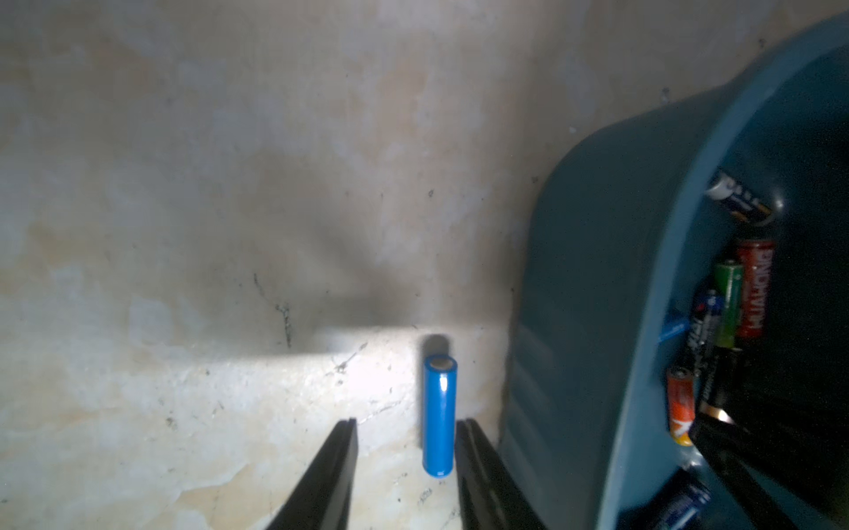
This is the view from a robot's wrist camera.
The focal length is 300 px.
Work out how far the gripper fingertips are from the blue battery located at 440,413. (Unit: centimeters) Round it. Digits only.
3
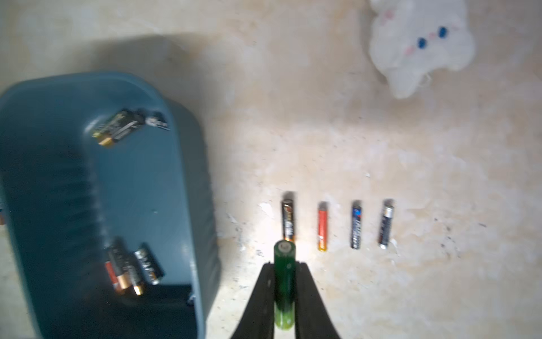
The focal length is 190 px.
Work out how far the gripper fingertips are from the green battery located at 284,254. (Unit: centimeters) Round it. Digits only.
2
